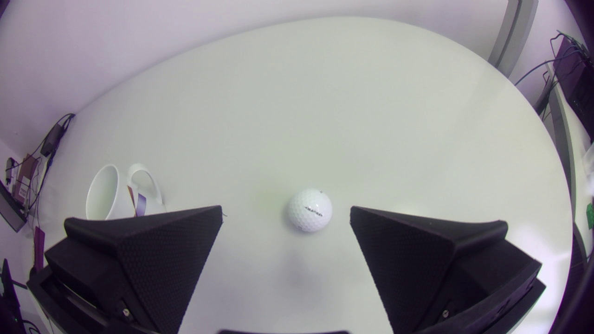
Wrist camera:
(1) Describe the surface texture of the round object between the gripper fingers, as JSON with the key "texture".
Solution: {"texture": "dimpled"}
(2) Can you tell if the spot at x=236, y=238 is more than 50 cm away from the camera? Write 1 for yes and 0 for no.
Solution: 0
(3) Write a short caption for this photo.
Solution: Gripper approaching a golf ball
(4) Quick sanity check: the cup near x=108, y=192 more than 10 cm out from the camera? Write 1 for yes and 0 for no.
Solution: 1
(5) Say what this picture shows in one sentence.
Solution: A gripper with two black fingers is positioned over a white table holding a white golf ball, with a white mug off to the left.
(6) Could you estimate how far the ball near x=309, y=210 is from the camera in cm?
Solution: 19.1 cm.
